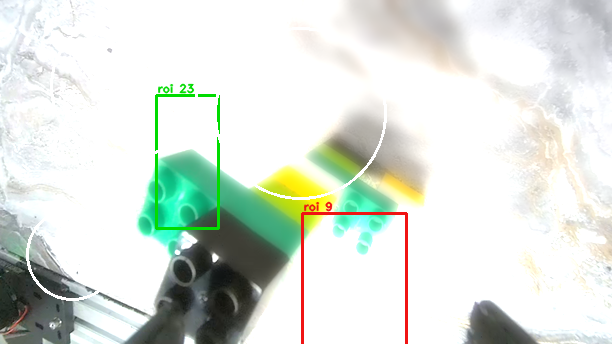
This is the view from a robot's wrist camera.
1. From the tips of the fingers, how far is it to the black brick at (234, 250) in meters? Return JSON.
{"result_m": 0.042}
